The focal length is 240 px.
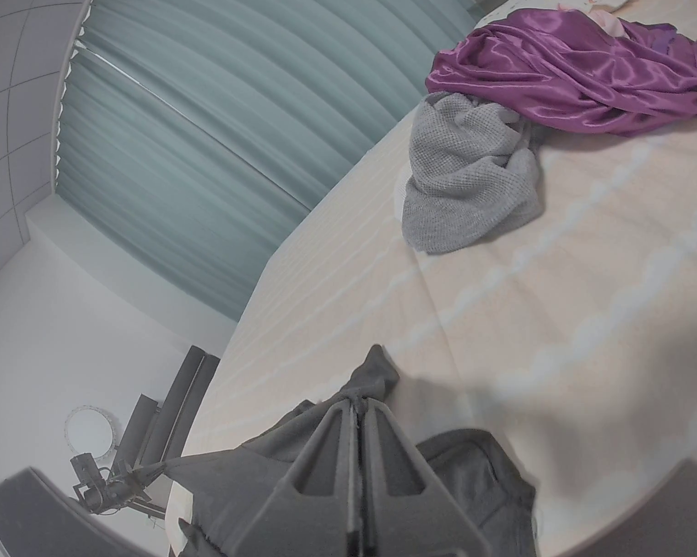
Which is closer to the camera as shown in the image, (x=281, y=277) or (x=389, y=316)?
(x=389, y=316)

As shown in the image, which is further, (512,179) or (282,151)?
(282,151)

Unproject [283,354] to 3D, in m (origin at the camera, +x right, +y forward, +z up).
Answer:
(-0.113, 0.391, -0.131)

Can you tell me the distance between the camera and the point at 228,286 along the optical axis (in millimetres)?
2254

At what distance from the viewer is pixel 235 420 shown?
394 millimetres

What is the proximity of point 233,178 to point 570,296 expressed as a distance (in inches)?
71.92

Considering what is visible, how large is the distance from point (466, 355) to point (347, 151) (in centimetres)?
143.5

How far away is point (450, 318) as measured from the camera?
178 mm

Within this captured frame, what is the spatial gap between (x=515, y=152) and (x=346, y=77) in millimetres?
1341

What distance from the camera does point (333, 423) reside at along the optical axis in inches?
2.90

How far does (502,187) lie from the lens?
0.16 metres

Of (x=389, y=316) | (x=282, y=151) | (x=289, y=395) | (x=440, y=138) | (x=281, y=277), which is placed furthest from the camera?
(x=282, y=151)

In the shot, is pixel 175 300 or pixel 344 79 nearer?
pixel 344 79

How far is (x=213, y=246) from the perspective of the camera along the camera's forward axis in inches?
76.11

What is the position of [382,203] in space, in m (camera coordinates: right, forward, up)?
(0.065, 0.434, 0.142)

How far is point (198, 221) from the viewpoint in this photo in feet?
5.80

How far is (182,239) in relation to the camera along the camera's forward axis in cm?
190.2

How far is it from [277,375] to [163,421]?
200.2 centimetres

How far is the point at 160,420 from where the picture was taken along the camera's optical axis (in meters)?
1.42

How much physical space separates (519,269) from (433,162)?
0.411 ft

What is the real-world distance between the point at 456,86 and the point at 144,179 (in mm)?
2310

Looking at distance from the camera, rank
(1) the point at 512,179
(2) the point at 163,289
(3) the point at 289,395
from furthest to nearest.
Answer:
(2) the point at 163,289
(3) the point at 289,395
(1) the point at 512,179

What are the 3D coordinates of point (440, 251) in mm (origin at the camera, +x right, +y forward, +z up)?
(93, 231, 27)
